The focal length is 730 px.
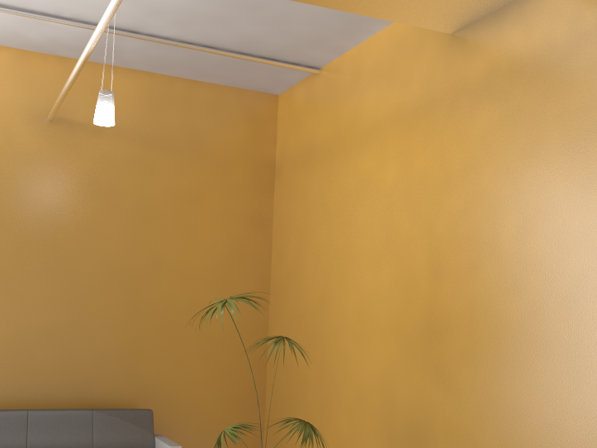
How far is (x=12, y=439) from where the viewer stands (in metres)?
6.88

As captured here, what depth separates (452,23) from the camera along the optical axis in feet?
18.9

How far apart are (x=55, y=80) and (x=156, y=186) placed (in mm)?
1583

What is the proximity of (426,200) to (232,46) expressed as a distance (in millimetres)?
2766

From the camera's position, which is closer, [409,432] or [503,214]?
[503,214]

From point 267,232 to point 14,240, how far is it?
290 cm

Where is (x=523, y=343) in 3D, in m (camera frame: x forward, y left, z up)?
(4.95, -1.49, -0.79)

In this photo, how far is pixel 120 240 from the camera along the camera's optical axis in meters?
8.00

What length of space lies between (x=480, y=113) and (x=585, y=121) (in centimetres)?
102

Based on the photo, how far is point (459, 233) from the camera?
18.5 feet

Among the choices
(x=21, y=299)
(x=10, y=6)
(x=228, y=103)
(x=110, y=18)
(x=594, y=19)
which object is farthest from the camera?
(x=228, y=103)

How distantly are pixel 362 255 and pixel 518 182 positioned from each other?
2.09m

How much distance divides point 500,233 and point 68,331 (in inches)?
184

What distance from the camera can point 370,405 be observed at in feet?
21.5

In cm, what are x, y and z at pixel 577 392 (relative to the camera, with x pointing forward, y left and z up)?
(451, -168, -101)

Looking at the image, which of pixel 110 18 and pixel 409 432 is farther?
pixel 409 432

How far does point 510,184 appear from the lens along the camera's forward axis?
205 inches

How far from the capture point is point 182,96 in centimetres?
848

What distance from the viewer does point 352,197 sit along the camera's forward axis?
7160 millimetres

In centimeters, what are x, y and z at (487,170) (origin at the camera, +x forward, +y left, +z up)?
(543, -138, 39)

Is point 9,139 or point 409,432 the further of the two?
point 9,139

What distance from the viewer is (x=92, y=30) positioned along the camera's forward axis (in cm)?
715

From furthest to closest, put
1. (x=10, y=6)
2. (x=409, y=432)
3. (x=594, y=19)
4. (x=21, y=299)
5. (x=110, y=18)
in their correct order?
(x=21, y=299) > (x=10, y=6) > (x=409, y=432) > (x=110, y=18) > (x=594, y=19)
